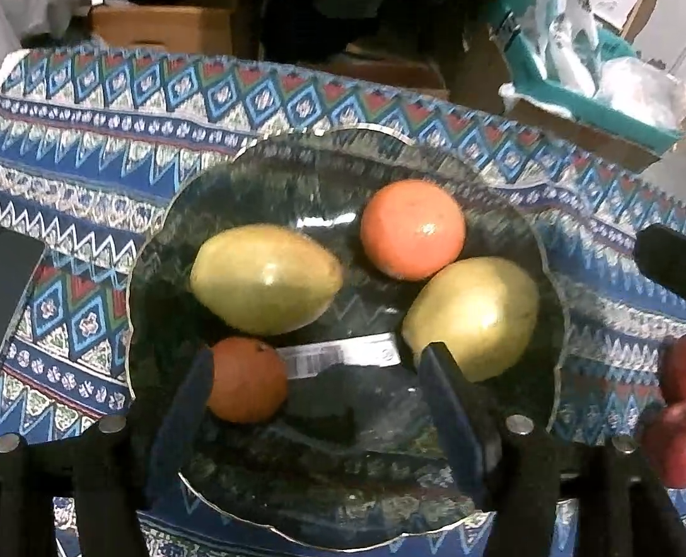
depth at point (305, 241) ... 8 inches
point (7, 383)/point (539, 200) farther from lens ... Point (539, 200)
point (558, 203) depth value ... 10 inches
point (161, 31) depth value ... 23 inches
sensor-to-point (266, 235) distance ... 8 inches
